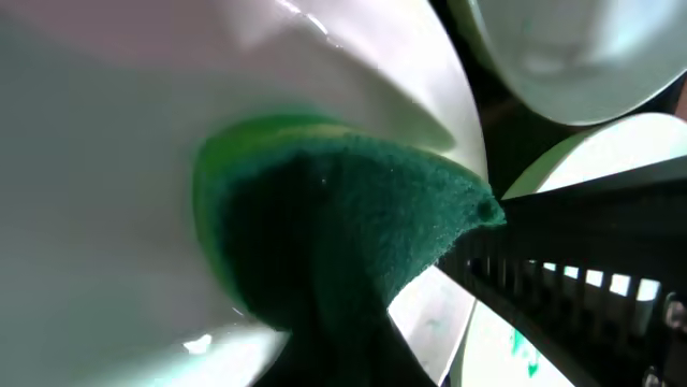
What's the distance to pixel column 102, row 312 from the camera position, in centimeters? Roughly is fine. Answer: 7
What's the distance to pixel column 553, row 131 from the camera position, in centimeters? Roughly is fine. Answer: 14
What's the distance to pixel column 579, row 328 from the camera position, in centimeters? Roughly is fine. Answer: 9
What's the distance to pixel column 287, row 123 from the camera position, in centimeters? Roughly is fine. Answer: 7
